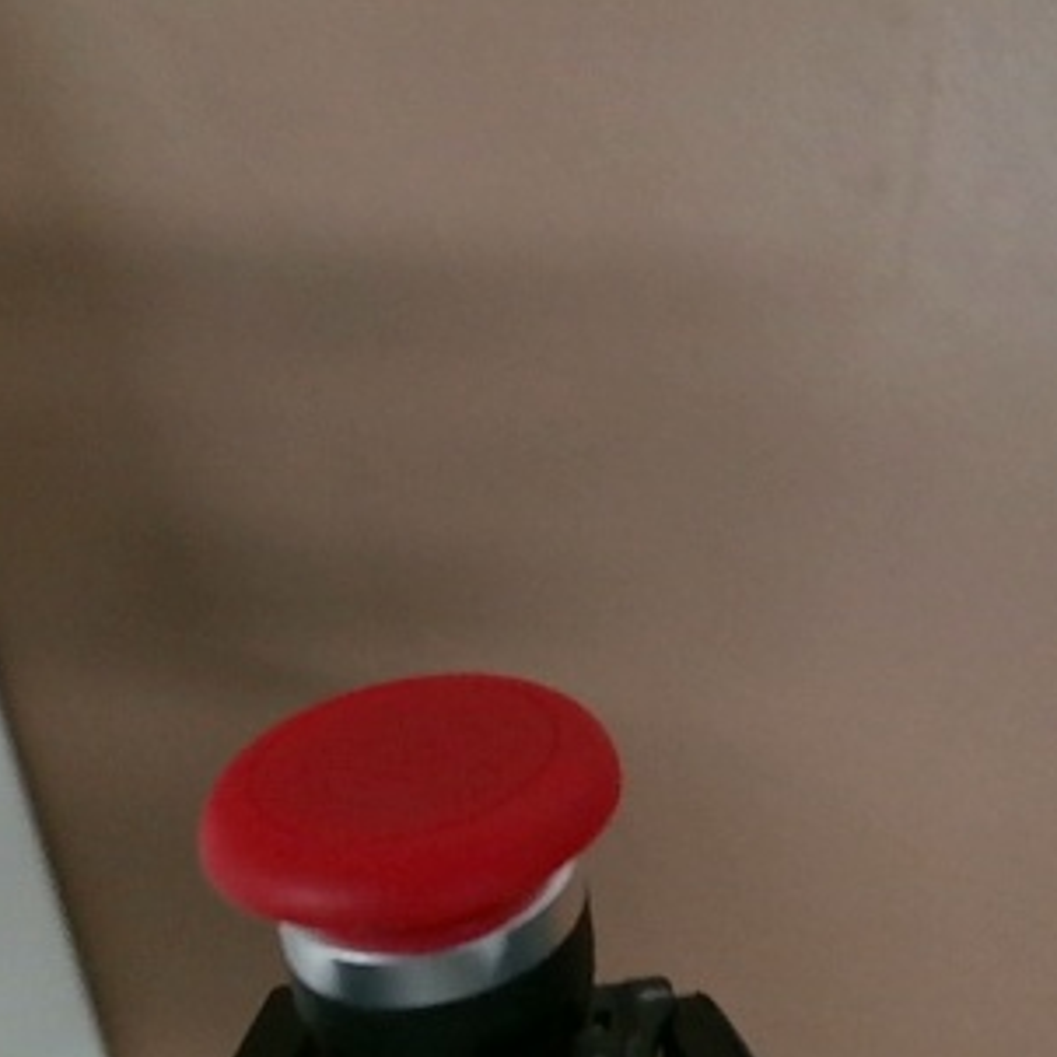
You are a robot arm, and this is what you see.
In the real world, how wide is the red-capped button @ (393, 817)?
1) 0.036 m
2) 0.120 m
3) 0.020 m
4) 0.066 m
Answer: 1)
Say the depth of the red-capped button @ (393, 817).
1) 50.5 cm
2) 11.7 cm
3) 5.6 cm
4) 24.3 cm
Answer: 2)
